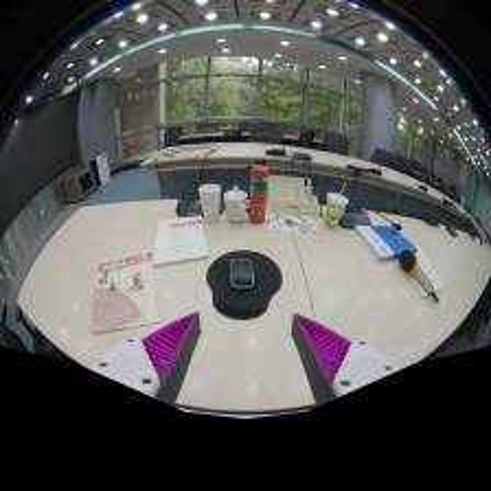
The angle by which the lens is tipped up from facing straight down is 51°.
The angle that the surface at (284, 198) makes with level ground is 25°.
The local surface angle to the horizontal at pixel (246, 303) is 3°.
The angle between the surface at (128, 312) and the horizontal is 1°.
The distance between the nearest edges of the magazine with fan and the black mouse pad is 5.7 inches.
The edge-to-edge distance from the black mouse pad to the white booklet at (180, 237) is 1.5 inches.
